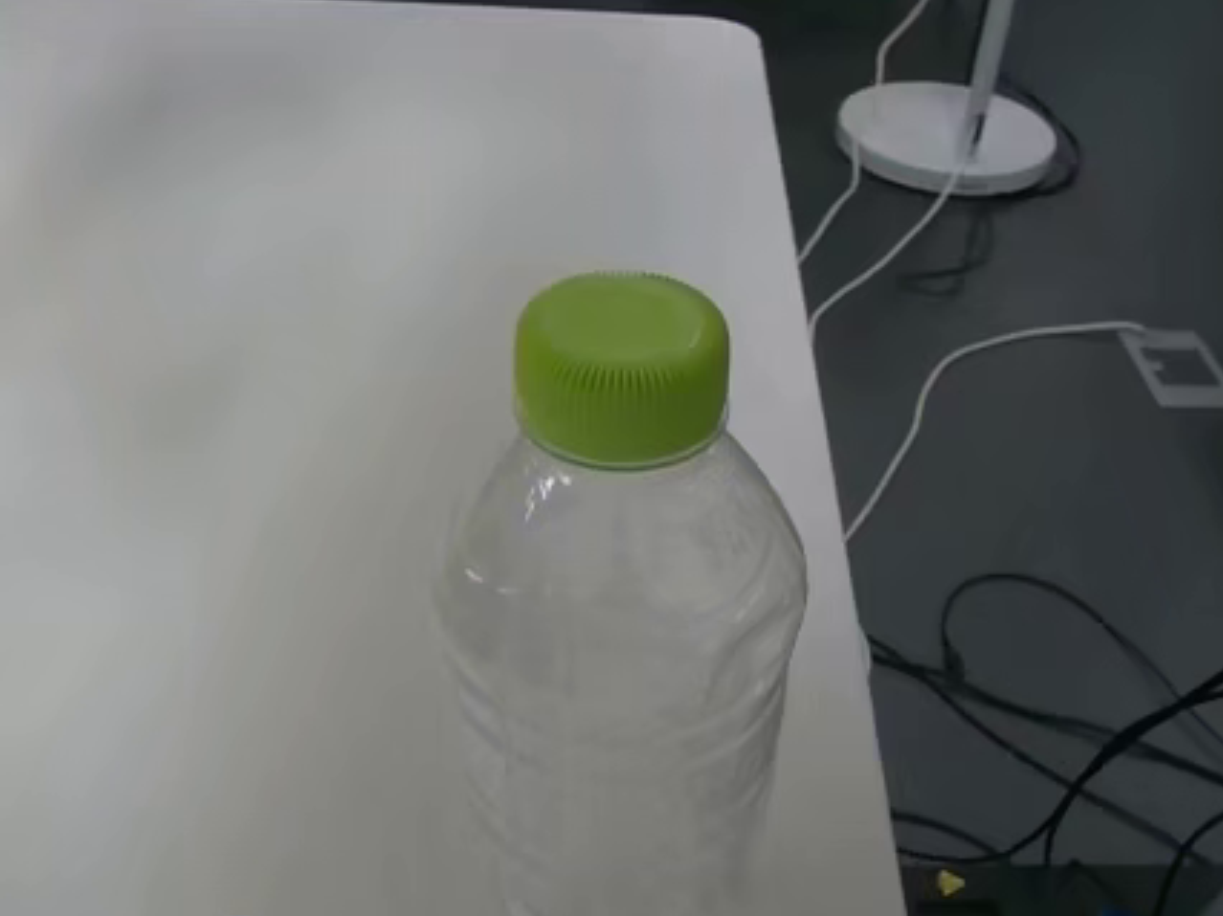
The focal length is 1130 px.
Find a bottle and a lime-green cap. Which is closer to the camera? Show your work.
Bottle: at (624, 618), depth: about 17.4 cm
Lime-green cap: at (615, 371), depth: about 15.3 cm
Depths: 15.3 < 17.4
Closer to the camera: lime-green cap
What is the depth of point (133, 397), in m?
0.474
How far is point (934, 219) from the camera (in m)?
2.143
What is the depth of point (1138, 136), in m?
2.428
